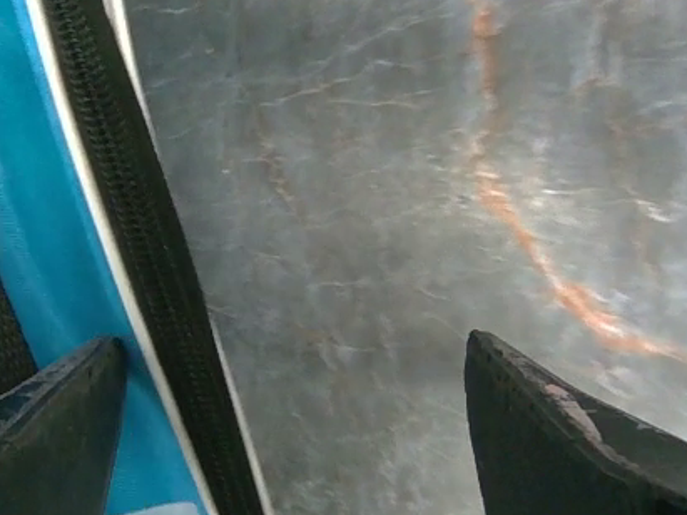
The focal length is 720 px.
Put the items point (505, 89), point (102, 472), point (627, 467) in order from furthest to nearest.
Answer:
1. point (505, 89)
2. point (102, 472)
3. point (627, 467)

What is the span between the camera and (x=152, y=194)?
0.435 ft

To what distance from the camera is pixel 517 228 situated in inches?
8.45

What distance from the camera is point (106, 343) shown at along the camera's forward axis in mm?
134

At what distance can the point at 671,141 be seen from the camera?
210 mm

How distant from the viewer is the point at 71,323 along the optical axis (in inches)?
5.41

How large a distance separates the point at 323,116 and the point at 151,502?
4.86 inches

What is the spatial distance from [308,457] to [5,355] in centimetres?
11.0

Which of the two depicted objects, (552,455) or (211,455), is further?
(211,455)

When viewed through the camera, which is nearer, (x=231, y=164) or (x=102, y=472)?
(x=102, y=472)

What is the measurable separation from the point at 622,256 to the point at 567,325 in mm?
25

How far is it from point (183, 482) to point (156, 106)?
12.6 cm

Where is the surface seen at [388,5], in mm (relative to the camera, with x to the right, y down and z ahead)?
(13, -75, 218)

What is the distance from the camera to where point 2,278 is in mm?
135

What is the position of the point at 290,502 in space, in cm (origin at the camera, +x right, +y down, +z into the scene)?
(-1.7, 7.6, 22.2)

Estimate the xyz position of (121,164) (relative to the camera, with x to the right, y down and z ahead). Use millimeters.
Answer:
(-40, -17, 128)

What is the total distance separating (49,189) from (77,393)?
4.0 cm

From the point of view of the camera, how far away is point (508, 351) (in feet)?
0.437

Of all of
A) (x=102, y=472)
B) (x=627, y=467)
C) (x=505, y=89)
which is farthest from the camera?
(x=505, y=89)

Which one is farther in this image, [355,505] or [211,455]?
[355,505]

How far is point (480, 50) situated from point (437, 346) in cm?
8.8

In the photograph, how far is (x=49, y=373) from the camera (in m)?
0.116

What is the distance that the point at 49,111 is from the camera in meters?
0.125
